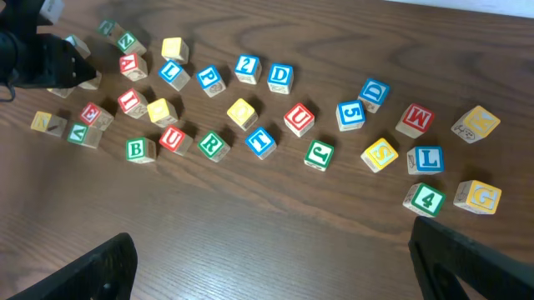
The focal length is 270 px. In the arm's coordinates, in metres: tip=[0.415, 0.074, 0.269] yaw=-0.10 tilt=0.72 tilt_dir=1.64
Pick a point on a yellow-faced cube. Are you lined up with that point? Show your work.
Yellow-faced cube: at (379, 155)
Going straight down, the gripper lands at: (295, 232)
Gap right in the picture ≈ 0.106 m
Gap up in the picture ≈ 0.091 m
Picture right, in the arm's axes = (cos(yaw), sin(yaw)) = (cos(-0.10), sin(-0.10)) = (0.995, -0.100)
Picture up, in the arm's axes = (-sin(yaw), cos(yaw)) = (0.100, 0.995)
Move = gap right × picture right + gap up × picture up = 0.106 × (0.995, -0.100) + 0.091 × (0.100, 0.995) = (0.115, 0.080) m
Goal = tip + move = (0.415, 0.074) + (0.115, 0.080) = (0.530, 0.154) m
Distance to move = √(0.115² + 0.080²) = 0.140 m
Lined up (within 0.02 m)? 0.140 ≥ 0.02, so no
